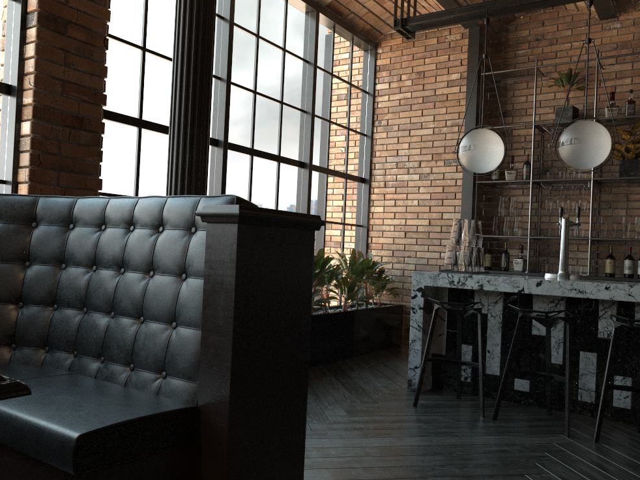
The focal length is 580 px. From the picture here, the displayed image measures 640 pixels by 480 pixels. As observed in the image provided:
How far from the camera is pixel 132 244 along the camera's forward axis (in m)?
2.26

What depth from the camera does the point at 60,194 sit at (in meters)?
3.44

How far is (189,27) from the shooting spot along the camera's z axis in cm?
281

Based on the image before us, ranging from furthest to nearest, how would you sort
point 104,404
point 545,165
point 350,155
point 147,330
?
point 350,155, point 545,165, point 147,330, point 104,404

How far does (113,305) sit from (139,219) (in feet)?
1.14

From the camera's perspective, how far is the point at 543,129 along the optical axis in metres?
6.09

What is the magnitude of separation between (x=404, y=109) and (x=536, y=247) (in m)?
2.11

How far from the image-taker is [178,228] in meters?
2.14

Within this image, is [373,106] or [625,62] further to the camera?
[373,106]

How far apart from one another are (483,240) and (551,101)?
5.33 feet

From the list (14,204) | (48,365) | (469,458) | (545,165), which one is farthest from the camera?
(545,165)

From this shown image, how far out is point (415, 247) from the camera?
21.2 feet

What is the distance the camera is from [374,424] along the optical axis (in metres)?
3.44

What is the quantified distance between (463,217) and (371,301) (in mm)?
1456

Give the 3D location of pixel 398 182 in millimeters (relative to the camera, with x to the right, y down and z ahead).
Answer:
(897, -656, 6606)

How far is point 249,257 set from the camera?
188 centimetres

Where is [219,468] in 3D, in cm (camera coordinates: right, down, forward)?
(-32, 72, 183)

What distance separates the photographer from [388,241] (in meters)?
6.64

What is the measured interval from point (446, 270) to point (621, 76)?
3.02 m

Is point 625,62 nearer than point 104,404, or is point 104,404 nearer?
point 104,404

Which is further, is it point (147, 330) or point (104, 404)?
point (147, 330)

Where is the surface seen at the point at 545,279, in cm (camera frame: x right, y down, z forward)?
(154, 27, 395)

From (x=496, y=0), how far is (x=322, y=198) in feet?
8.50
